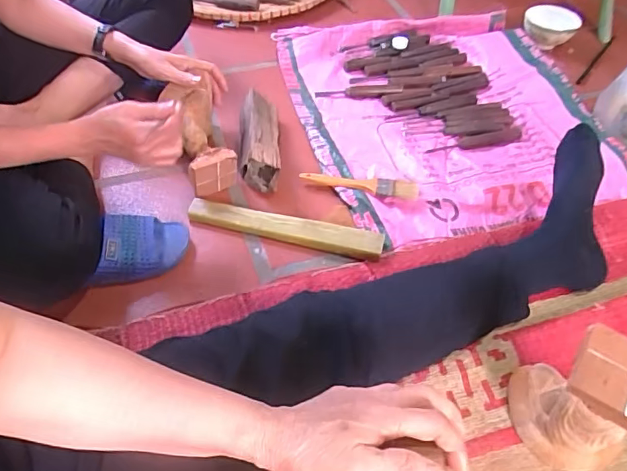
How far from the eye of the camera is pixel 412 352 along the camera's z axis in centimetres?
51.3

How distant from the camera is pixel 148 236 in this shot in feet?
2.124

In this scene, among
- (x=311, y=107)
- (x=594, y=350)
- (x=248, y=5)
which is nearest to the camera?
(x=594, y=350)

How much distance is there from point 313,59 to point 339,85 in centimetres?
10.5

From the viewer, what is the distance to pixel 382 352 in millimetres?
499

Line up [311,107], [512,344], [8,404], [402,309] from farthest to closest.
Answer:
[311,107]
[512,344]
[402,309]
[8,404]

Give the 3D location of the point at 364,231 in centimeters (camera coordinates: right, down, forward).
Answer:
(7.0, -0.6, 69.1)

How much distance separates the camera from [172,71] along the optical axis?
2.407 feet

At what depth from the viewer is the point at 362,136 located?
844 mm

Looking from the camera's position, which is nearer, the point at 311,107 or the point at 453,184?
the point at 453,184

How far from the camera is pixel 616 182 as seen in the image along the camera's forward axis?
2.530 ft

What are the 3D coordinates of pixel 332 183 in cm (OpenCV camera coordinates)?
(2.8, -8.1, 75.8)

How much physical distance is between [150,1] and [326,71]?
341 mm

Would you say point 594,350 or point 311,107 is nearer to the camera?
point 594,350

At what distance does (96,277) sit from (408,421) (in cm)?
44.7

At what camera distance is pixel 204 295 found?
636mm

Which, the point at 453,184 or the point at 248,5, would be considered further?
the point at 248,5

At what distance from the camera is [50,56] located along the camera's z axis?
79.3 centimetres

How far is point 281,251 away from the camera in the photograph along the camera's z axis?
689 millimetres

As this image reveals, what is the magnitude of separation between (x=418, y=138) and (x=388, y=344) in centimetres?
44.6

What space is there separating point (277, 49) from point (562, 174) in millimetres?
601

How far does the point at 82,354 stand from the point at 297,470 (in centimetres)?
16.5

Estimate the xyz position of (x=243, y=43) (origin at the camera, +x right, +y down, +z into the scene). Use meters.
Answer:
(-0.153, -0.416, 1.052)
